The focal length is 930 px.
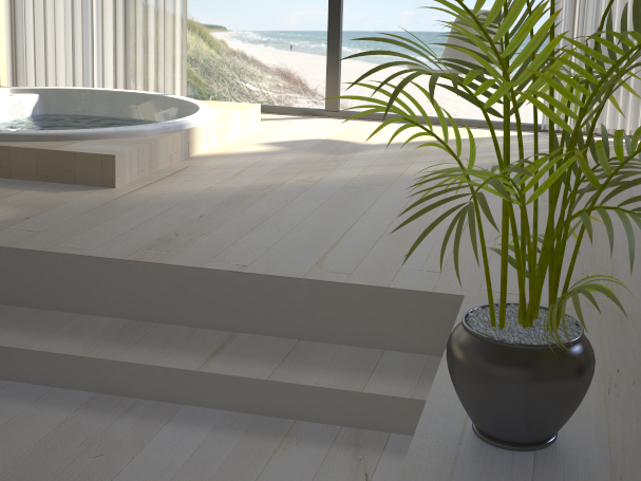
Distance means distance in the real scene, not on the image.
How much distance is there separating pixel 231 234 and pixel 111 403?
0.73m

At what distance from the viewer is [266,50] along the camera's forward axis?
15.3 metres

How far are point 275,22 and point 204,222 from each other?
12.6 meters

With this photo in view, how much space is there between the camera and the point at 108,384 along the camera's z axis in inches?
95.6

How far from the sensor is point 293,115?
217 inches

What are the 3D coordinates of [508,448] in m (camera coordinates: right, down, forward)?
(0.32, 0.35, 1.61)

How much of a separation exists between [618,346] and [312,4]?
13.7m

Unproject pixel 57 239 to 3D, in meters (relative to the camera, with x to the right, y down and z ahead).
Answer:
(-0.77, -0.01, 2.82)

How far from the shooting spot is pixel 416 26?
15.2 m

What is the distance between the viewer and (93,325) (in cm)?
264

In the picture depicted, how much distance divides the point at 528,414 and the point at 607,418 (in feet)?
0.93

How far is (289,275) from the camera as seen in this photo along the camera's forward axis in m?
2.54

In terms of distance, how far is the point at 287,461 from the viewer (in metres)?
2.12

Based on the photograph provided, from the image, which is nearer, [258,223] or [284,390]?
[284,390]

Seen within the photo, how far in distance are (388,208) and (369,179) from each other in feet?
1.66

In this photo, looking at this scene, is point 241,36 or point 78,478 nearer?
point 78,478

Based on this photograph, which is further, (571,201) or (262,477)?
(262,477)

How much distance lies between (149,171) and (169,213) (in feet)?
2.13

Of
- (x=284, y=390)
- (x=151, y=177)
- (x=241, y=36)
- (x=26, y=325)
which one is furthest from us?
(x=241, y=36)

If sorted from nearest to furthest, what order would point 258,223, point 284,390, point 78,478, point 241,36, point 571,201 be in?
point 571,201 < point 78,478 < point 284,390 < point 258,223 < point 241,36

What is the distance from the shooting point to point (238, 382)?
7.64ft

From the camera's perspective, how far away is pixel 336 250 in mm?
2788

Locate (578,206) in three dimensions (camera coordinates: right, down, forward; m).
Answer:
(0.96, -0.12, 3.42)
